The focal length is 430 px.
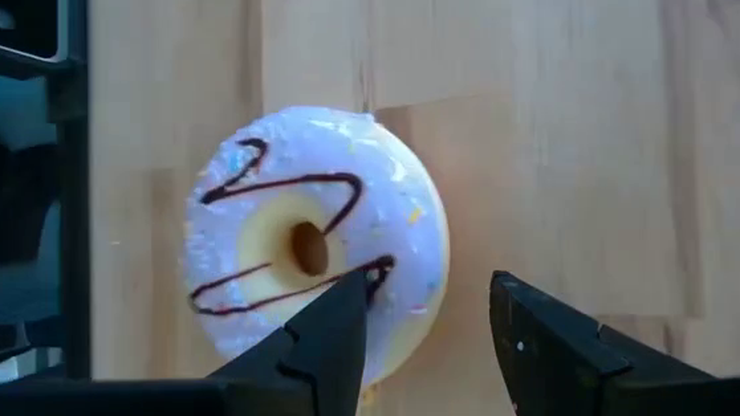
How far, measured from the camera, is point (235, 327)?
121 mm

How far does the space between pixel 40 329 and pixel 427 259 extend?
0.189 meters

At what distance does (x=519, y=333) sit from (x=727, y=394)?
0.154 ft

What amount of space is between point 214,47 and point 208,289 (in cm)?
9.8

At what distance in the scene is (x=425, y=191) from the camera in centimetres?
10.9

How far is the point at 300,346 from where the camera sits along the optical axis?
68 millimetres

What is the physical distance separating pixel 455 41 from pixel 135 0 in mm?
143

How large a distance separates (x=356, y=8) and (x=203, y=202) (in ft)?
0.266

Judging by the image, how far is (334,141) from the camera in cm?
11.6

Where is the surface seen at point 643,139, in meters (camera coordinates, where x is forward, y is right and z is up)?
(0.110, 0.073, 0.018)

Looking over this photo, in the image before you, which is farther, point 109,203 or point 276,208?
point 109,203

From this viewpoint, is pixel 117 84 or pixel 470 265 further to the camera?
pixel 117 84

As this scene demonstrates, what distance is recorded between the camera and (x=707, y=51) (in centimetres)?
10.6

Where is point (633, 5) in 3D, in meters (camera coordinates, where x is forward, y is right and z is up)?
(0.113, 0.071, 0.055)

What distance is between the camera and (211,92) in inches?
6.66

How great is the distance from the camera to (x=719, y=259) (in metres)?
0.102

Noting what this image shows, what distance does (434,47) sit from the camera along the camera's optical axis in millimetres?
135

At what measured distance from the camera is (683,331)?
4.12 inches

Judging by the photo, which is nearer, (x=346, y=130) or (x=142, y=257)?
(x=346, y=130)

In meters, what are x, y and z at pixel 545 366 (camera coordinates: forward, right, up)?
(0.073, 0.031, -0.028)

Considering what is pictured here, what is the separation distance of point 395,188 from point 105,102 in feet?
0.506
